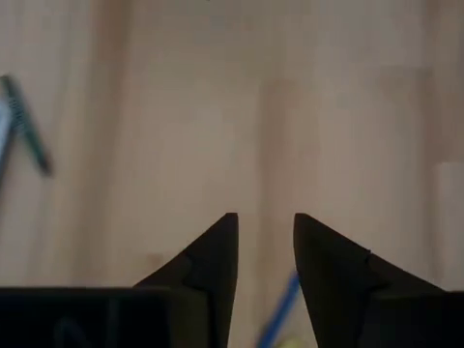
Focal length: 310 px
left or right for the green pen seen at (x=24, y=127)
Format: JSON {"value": "left"}
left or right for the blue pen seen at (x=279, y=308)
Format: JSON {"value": "right"}
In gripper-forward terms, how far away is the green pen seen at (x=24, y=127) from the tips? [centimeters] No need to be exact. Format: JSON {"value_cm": 14}
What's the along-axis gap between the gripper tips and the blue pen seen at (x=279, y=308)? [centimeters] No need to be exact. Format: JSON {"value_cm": 8}
